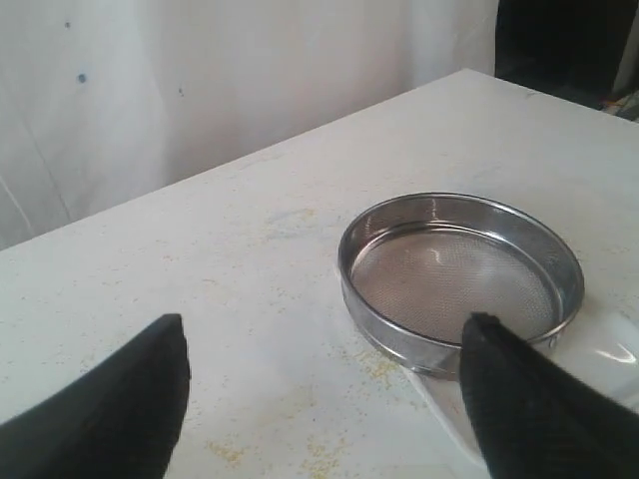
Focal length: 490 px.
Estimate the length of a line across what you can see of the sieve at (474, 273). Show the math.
Physical size ~ 20.6 cm
Endpoints: (349, 310), (568, 246)
Size in the image = sqrt((568 - 349)**2 + (310 - 246)**2) = 228 px
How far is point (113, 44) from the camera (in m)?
0.625
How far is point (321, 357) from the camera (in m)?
0.432
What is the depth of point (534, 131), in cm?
74.2
